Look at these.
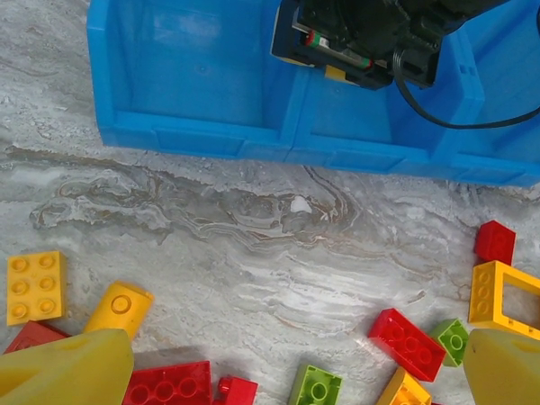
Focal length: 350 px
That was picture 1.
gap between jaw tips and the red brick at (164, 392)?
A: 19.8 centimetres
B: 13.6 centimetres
A: 19.8 centimetres

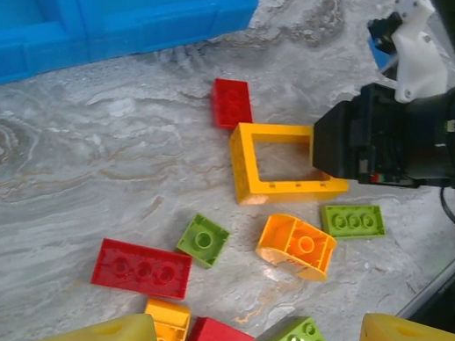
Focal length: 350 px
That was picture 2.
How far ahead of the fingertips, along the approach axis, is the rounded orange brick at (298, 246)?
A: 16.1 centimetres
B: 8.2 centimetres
A: 16.1 centimetres

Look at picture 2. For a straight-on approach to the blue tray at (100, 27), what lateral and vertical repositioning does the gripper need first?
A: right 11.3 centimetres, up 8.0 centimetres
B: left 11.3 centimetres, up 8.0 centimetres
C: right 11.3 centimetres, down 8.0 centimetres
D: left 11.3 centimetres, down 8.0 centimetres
B: left 11.3 centimetres, up 8.0 centimetres

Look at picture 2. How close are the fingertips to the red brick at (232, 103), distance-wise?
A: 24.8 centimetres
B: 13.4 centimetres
A: 24.8 centimetres

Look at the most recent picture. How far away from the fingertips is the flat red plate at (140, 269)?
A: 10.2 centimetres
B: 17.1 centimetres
B: 17.1 centimetres

